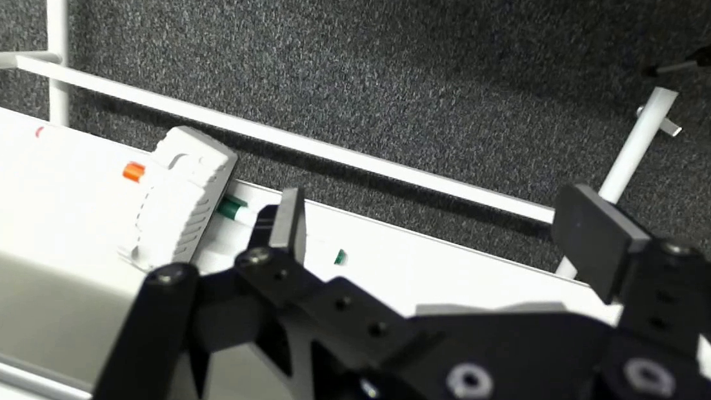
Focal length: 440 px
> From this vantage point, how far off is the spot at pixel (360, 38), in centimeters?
99.8 cm
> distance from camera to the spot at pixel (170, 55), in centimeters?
107.8 cm
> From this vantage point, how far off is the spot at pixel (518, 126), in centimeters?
101.3 cm
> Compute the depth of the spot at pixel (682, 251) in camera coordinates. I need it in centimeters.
11.7 cm
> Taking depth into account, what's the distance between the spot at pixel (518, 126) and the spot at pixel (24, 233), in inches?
36.5 in
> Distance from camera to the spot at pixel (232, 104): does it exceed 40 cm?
yes
